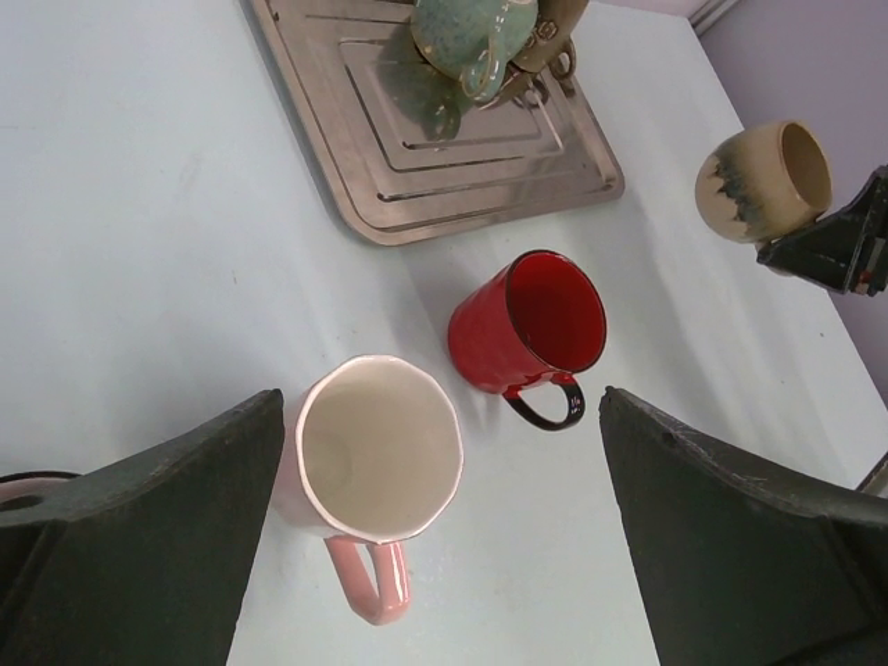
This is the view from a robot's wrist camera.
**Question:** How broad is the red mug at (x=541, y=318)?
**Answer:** 9 centimetres

